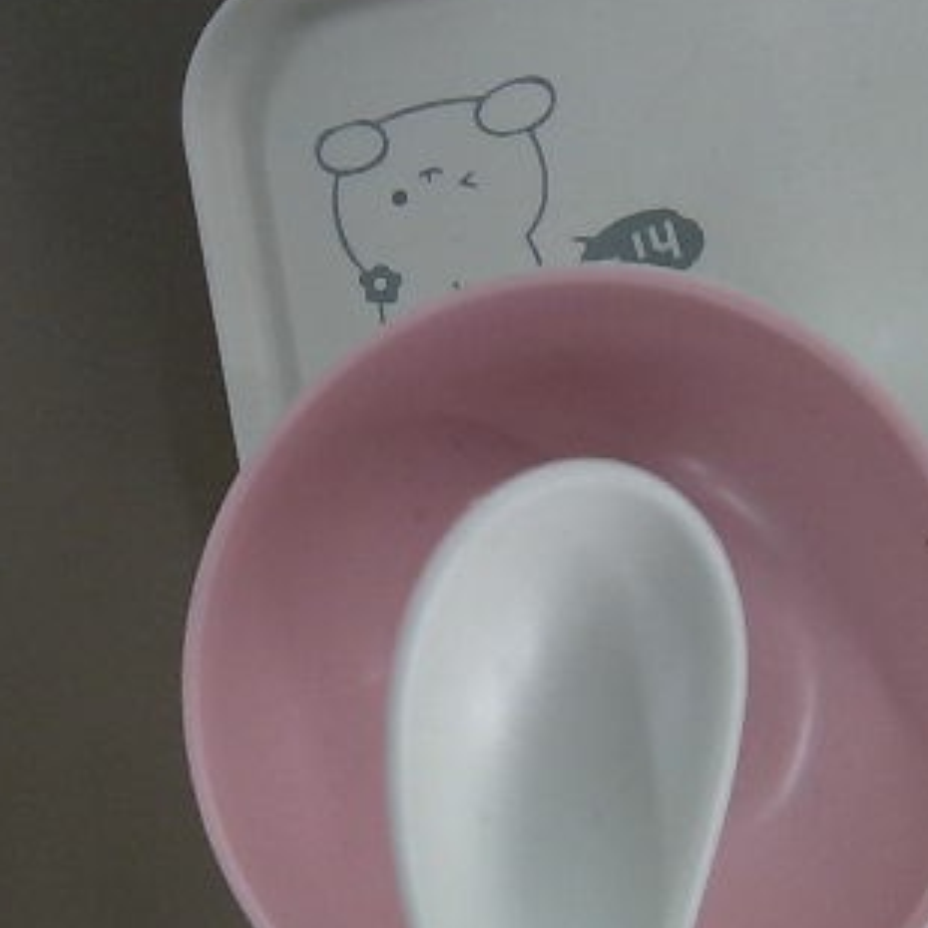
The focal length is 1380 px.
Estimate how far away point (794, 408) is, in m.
0.235
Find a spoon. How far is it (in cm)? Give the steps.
Position in the image: (567, 690)
Opposite edges: (399, 877), (704, 877)
Apparent span = 704 − 399 = 305 px
Physical span ≈ 4.2 cm
Depth = focal length × physical span / apparent span = 1380 × 4.2 / 305 = 19.0 cm
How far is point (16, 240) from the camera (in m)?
0.366
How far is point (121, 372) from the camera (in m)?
0.361
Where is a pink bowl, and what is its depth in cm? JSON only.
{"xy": [672, 375], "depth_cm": 24.6}
